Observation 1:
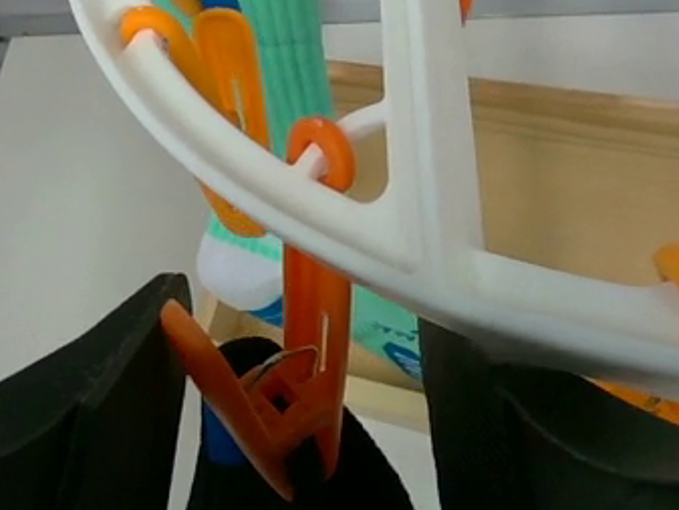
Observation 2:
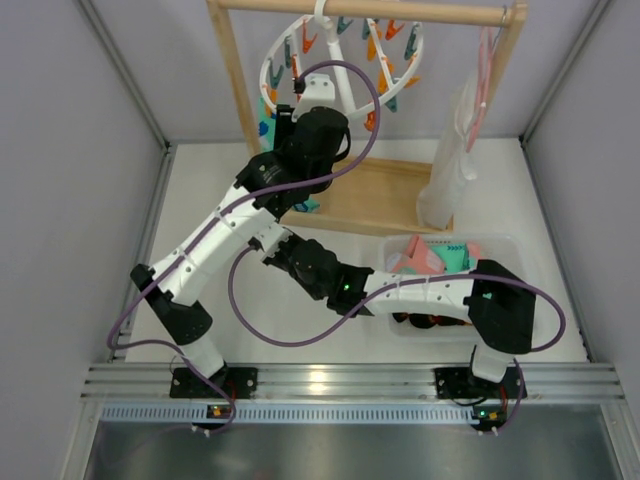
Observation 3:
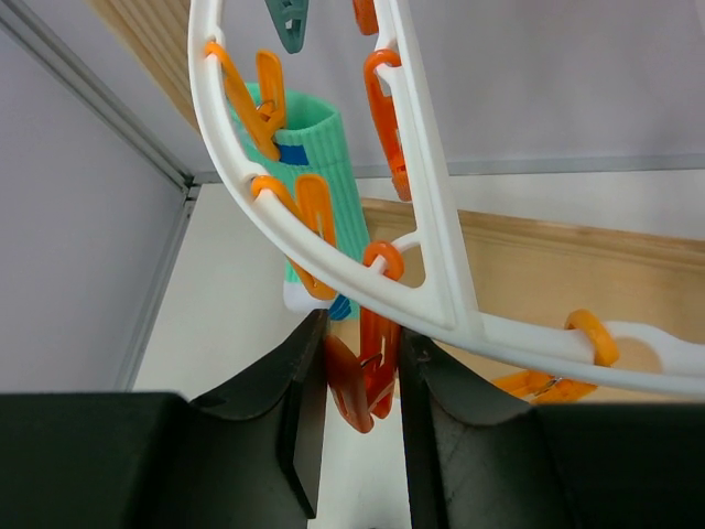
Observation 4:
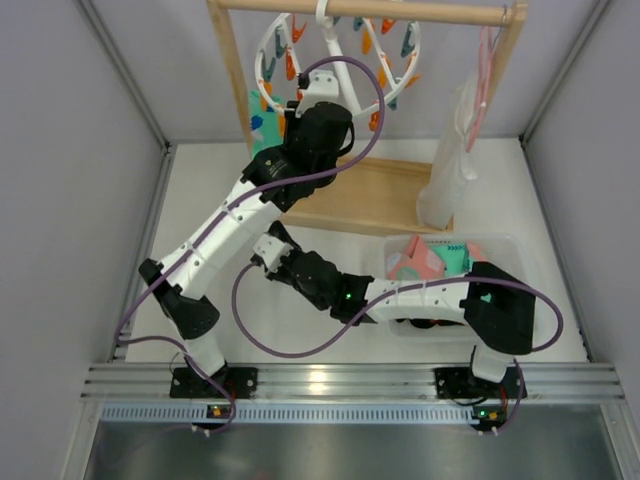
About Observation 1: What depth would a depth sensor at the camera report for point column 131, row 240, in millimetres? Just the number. 612
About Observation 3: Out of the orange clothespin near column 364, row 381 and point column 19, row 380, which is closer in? orange clothespin near column 364, row 381
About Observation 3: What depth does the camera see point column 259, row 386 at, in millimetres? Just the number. 82
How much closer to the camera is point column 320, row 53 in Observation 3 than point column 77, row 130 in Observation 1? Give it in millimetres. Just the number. 154
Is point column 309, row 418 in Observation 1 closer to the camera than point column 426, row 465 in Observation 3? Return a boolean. false
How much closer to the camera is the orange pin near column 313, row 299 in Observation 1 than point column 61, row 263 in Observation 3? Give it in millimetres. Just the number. 444
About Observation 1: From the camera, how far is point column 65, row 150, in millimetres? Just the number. 659
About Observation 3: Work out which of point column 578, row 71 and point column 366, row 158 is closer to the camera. point column 578, row 71
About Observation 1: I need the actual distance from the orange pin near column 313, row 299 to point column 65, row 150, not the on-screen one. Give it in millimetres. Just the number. 581
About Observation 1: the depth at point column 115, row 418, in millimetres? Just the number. 93
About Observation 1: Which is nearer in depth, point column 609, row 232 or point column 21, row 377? point column 21, row 377
